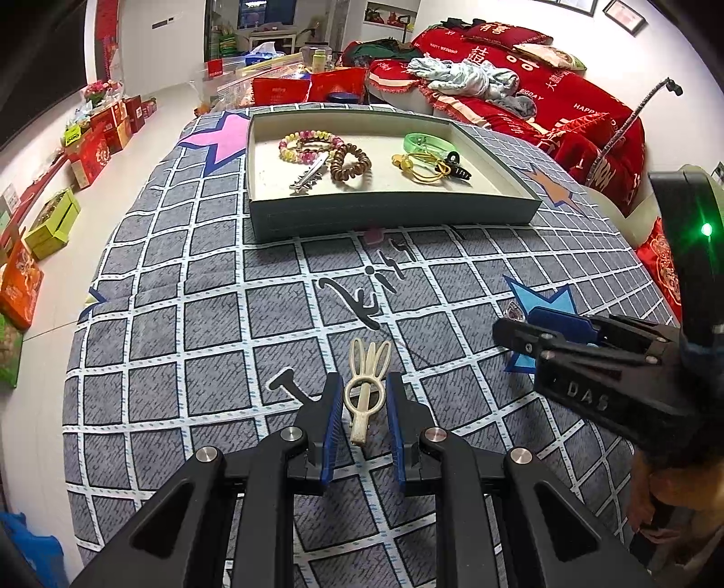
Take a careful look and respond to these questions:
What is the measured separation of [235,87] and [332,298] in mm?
791

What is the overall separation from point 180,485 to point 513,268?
10.33 inches

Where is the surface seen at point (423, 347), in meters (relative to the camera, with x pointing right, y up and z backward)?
(0.035, -0.022, -0.164)

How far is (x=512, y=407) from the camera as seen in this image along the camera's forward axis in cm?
15.1

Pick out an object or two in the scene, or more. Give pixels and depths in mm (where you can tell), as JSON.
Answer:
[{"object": "brown coil band", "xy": [350, 164]}, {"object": "silver clip", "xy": [310, 177], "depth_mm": 232}, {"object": "green tray", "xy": [393, 212], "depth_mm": 208}, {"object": "cream hair clip", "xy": [365, 388], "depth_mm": 126}, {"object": "green bangle", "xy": [428, 144]}]

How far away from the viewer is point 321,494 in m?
0.066

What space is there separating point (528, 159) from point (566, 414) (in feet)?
1.654

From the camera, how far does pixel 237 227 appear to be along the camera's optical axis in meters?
0.196

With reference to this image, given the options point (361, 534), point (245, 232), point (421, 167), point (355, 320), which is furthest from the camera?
point (421, 167)

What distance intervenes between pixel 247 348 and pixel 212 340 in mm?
23

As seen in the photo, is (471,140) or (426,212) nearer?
(426,212)

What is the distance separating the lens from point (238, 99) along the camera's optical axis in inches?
22.53

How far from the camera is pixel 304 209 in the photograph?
7.07 inches

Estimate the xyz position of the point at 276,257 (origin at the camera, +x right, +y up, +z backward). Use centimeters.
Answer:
(-6.2, 3.7, -18.6)

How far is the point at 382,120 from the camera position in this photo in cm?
32.0

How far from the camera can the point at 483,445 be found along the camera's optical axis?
135 millimetres

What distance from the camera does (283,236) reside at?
0.194 m
